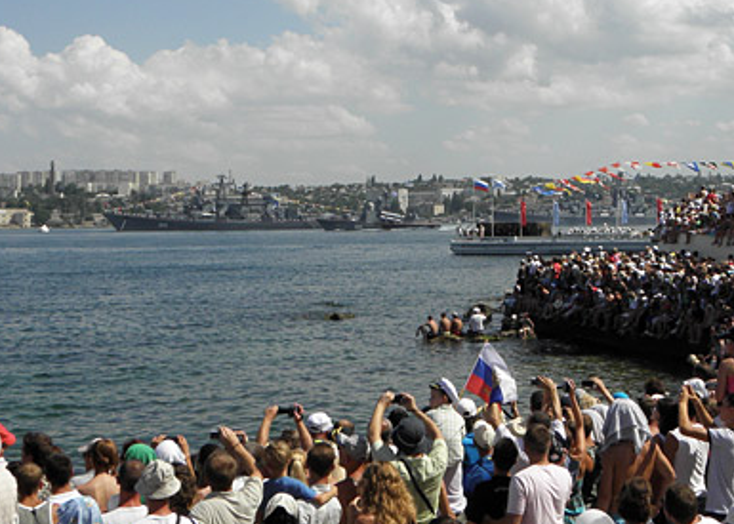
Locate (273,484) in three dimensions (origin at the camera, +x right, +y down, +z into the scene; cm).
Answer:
(-55, 135, 613)

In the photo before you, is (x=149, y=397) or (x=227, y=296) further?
(x=227, y=296)

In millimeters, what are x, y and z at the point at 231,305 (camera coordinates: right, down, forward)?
(-7412, 2369, 55502)

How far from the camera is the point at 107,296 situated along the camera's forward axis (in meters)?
65.0

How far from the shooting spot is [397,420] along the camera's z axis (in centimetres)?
720

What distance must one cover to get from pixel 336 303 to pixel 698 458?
157ft

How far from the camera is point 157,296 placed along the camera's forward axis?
210 feet

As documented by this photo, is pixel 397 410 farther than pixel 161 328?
No

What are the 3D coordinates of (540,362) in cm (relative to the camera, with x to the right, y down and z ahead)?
(549, 320, 3033)

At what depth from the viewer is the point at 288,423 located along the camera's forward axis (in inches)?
804

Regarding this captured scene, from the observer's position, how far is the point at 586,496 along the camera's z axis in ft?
26.8

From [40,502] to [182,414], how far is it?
1856 cm

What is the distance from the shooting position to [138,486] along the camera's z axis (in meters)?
5.31

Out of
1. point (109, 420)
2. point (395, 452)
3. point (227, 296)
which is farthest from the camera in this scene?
point (227, 296)

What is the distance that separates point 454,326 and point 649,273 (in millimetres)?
7725

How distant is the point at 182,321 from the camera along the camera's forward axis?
48.1m

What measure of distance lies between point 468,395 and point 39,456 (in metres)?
4.31

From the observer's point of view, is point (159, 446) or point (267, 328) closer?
point (159, 446)

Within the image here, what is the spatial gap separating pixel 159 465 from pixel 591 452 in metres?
3.91

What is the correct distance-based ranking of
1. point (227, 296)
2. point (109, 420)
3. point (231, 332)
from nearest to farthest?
point (109, 420) → point (231, 332) → point (227, 296)

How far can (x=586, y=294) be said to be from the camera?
35.1 meters

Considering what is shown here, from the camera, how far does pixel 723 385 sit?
9009 mm

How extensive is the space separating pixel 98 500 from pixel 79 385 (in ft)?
79.5
